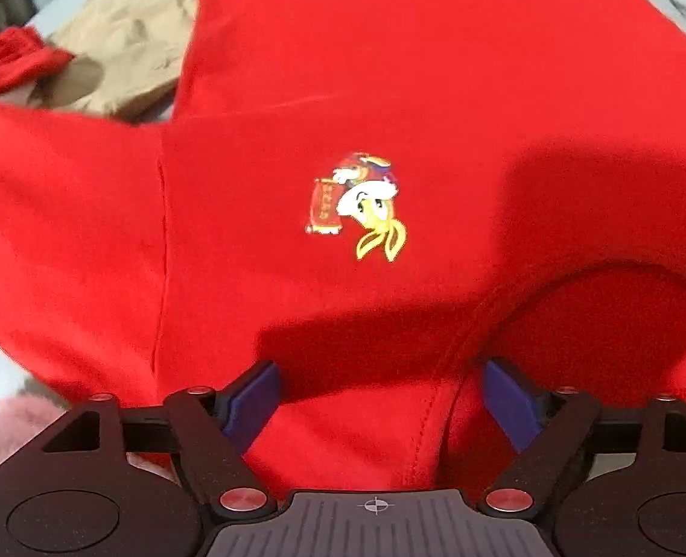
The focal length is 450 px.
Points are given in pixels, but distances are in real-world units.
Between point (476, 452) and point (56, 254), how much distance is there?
0.627 feet

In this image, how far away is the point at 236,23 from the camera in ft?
1.00

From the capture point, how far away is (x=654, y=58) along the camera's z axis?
222 millimetres

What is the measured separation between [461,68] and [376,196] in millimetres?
121

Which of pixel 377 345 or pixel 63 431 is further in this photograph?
pixel 377 345

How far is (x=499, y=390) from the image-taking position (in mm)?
120

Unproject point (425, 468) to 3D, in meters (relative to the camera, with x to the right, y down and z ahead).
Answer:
(0.027, 0.066, 0.144)

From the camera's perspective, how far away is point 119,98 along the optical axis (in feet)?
0.79

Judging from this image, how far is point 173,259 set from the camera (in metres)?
0.18

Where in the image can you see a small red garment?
(10,62)

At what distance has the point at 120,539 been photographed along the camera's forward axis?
0.05 m

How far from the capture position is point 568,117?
201 millimetres

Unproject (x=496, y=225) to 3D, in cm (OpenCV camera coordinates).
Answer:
(6.2, -2.1, 17.4)

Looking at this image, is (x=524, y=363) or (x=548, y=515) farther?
(x=524, y=363)

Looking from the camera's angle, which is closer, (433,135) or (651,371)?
(651,371)

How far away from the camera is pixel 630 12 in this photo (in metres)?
0.25

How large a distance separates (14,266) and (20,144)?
0.07m

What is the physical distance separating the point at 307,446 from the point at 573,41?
0.949ft

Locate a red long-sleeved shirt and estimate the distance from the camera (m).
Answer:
(402,87), 0.238 m
